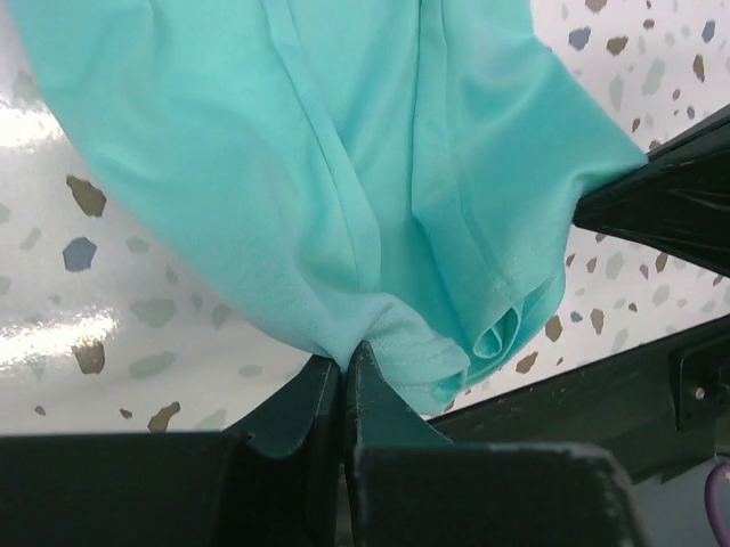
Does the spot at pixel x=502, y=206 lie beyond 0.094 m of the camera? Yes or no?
Yes

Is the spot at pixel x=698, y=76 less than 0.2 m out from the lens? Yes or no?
No

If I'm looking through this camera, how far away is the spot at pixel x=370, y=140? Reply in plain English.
Roughly 0.227 m from the viewpoint.

